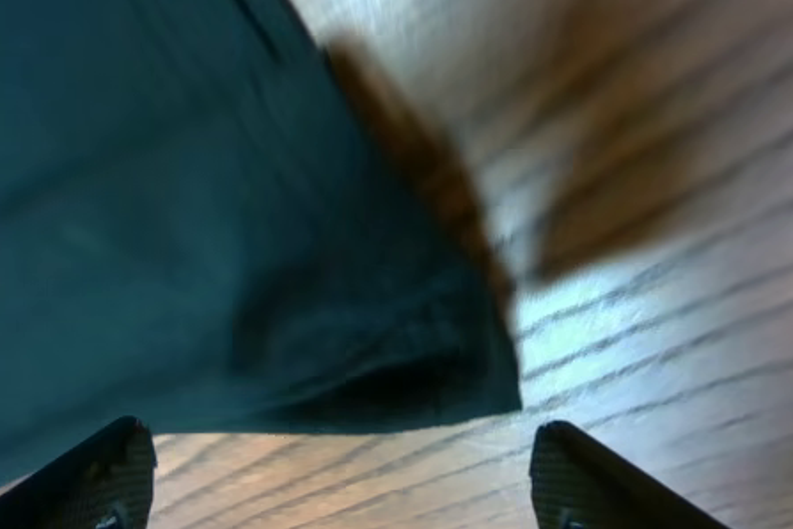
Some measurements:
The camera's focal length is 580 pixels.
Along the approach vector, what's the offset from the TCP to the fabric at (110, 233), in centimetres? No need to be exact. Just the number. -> 5
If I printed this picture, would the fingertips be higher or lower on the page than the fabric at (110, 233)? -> lower
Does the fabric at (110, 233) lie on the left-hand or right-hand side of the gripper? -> left
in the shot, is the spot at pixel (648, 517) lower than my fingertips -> yes
